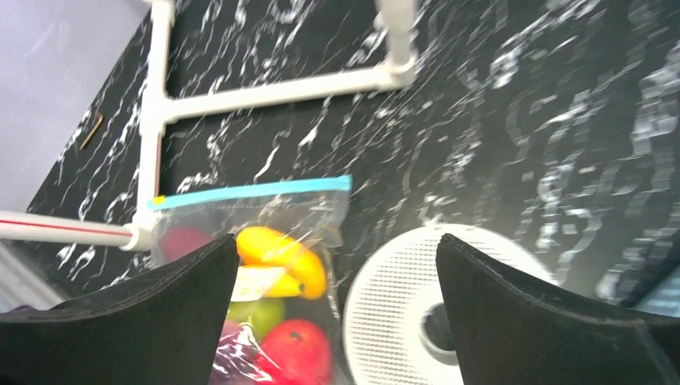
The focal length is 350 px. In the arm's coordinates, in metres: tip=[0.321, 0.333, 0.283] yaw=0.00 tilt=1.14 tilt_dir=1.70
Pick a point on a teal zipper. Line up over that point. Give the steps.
Teal zipper: pixel (338, 184)
Going straight down, the gripper lands at: (390, 264)
Gap right in the picture: about -0.057 m
Gap up in the picture: about 0.091 m
Picture right, in the arm's axes = (cos(yaw), sin(yaw)) = (cos(0.00), sin(0.00)) = (1.000, 0.000)
Picture up, in the arm's axes = (-sin(yaw), cos(yaw)) = (0.000, 1.000)
Move = gap right * picture right + gap up * picture up = -0.057 * (1.000, 0.000) + 0.091 * (0.000, 1.000) = (-0.057, 0.091) m
Goal = tip + move = (0.321, 0.333) + (-0.057, 0.091) = (0.264, 0.424) m
Length of the move = sqrt((-0.057)^2 + 0.091^2) = 0.107 m
Lined up to begin with (within 0.02 m)? 0.107 >= 0.02, so no
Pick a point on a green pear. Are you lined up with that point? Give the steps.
Green pear: pixel (261, 313)
Going straight down, the gripper lands at: (390, 264)
Gap right in the picture: about -0.123 m
Gap up in the picture: about -0.045 m
Picture right, in the arm's axes = (cos(yaw), sin(yaw)) = (cos(0.00), sin(0.00)) = (1.000, 0.000)
Picture up, in the arm's axes = (-sin(yaw), cos(yaw)) = (0.000, 1.000)
Move = gap right * picture right + gap up * picture up = -0.123 * (1.000, 0.000) + (-0.045) * (0.000, 1.000) = (-0.123, -0.045) m
Goal = tip + move = (0.321, 0.333) + (-0.123, -0.045) = (0.198, 0.288) m
Length of the move = sqrt((-0.123)^2 + (-0.045)^2) = 0.131 m
Lined up (within 0.02 m)? 0.131 >= 0.02, so no
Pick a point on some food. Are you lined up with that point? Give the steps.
Food: pixel (268, 249)
Going straight down, the gripper lands at: (390, 264)
Gap right in the picture: about -0.132 m
Gap up in the picture: about 0.019 m
Picture right, in the arm's axes = (cos(yaw), sin(yaw)) = (cos(0.00), sin(0.00)) = (1.000, 0.000)
Picture up, in the arm's axes = (-sin(yaw), cos(yaw)) = (0.000, 1.000)
Move = gap right * picture right + gap up * picture up = -0.132 * (1.000, 0.000) + 0.019 * (0.000, 1.000) = (-0.132, 0.019) m
Goal = tip + move = (0.321, 0.333) + (-0.132, 0.019) = (0.189, 0.352) m
Length of the move = sqrt((-0.132)^2 + 0.019^2) = 0.133 m
Lined up (within 0.02 m)? 0.133 >= 0.02, so no
